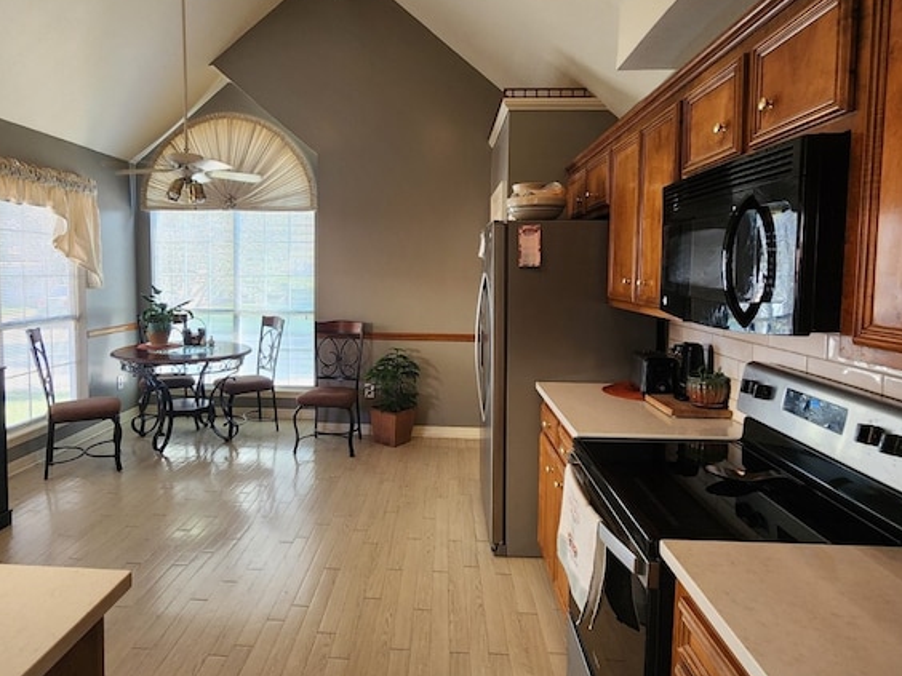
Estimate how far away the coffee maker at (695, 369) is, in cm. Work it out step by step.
Opposite edges: (691, 342), (691, 402)
Real size ≈ 25.0 cm
Apparent size = 402 - 342 = 60 px
Focal length ≈ 600 px
Distance from the camera = focal length × real size / apparent size = 600 × 25.0 / 60 = 250.0 cm
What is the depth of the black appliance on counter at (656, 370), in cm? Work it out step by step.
Opposite edges: (655, 350), (655, 395)
Real size ≈ 19.7 cm
Apparent size = 395 - 350 = 45 px
Distance from the camera = focal length × real size / apparent size = 600 × 19.7 / 45 = 262.7 cm
